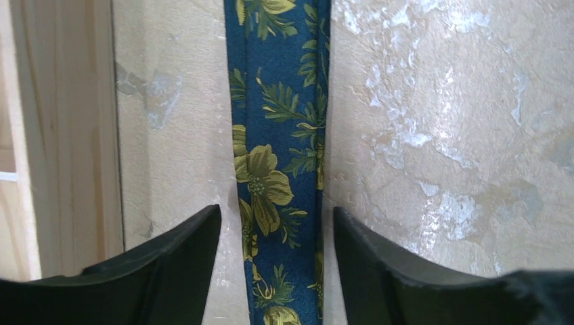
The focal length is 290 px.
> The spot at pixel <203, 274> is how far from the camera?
It's roughly 12 cm from the lens.
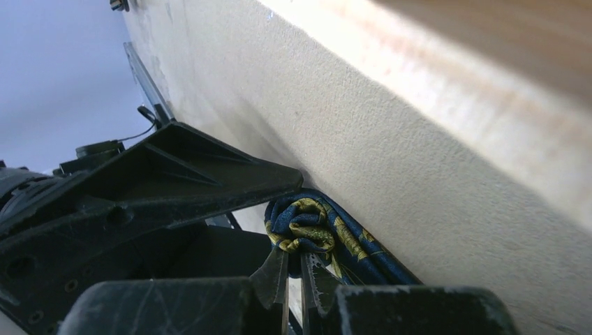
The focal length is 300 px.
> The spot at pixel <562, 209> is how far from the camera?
It's roughly 6 cm from the lens.
